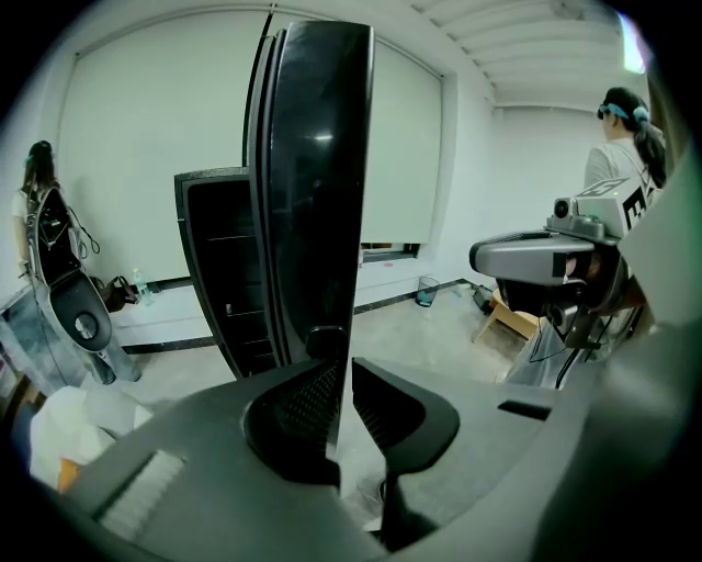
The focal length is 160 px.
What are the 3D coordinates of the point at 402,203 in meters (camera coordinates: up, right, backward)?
(0.693, 0.487, -1.413)

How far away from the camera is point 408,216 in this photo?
4.945 feet

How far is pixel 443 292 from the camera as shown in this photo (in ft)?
6.509

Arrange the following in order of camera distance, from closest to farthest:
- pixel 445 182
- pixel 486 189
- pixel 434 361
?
pixel 434 361, pixel 445 182, pixel 486 189

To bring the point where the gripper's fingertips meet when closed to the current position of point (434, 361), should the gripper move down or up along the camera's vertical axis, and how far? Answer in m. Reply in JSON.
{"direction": "down", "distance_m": 0.557}

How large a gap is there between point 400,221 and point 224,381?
1.858 meters

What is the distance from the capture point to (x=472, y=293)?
200.0cm

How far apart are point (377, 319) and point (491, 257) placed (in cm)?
139.9

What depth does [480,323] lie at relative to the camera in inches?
56.86

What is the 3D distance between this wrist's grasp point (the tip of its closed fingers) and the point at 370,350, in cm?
114.3

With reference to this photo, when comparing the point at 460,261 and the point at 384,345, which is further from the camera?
the point at 460,261

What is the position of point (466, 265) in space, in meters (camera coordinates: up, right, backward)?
(0.197, 1.706, -2.108)

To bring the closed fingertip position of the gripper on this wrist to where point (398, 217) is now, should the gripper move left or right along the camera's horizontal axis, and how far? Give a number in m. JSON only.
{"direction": "right", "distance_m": 0.456}

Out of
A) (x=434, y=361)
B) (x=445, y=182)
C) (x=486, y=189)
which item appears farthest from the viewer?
(x=486, y=189)

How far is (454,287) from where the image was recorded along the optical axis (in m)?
2.127

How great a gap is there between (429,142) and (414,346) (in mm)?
1884

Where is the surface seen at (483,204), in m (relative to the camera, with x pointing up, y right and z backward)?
(0.978, 1.769, -1.729)

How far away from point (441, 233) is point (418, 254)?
0.376 m

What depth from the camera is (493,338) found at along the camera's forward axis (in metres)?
1.232

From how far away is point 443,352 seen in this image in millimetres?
1128

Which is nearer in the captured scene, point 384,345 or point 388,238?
point 384,345

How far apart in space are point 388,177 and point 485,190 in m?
1.516

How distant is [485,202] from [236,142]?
2712mm

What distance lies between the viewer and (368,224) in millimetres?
1364

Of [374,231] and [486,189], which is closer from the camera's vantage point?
[374,231]

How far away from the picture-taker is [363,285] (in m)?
1.384

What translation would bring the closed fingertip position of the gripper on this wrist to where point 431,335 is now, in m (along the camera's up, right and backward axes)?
(-0.438, 0.704, -1.194)
